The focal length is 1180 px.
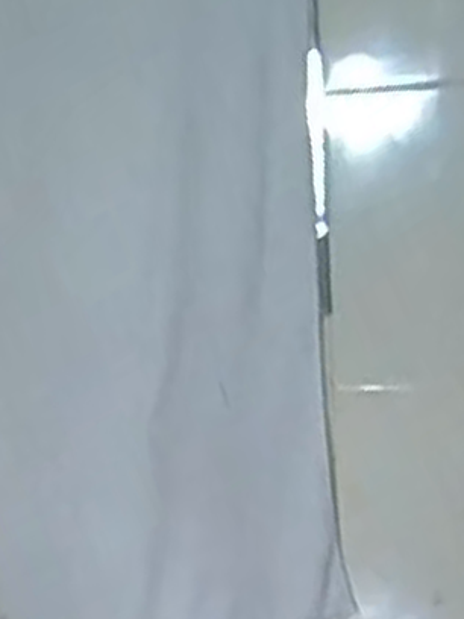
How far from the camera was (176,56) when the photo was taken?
5.242 ft

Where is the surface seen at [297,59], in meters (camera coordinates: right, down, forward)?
(0.086, -0.325, 1.580)

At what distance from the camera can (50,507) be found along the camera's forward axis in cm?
183.3

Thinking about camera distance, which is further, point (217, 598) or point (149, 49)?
point (217, 598)

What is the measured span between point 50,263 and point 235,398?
337 mm

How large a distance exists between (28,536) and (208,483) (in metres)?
0.33

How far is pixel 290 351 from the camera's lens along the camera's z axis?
1.69 metres

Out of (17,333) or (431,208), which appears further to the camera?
(17,333)

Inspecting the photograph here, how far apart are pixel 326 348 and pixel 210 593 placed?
0.42 meters

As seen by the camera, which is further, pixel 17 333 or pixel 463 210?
pixel 17 333

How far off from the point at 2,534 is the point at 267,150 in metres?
0.75

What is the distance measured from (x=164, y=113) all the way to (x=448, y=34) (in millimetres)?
386

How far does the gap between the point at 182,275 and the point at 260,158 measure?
19.3cm

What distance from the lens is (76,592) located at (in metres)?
1.84

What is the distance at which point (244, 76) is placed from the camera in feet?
5.20

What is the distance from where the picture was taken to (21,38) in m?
1.67

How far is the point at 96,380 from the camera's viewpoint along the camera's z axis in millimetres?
1756

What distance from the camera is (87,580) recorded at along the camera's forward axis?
1.83 meters

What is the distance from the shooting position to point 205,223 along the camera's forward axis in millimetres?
1638

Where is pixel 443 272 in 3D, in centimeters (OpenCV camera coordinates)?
(28.1, -4.8, 157.9)

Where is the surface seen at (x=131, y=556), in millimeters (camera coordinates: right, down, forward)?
(-156, 382, 1800)
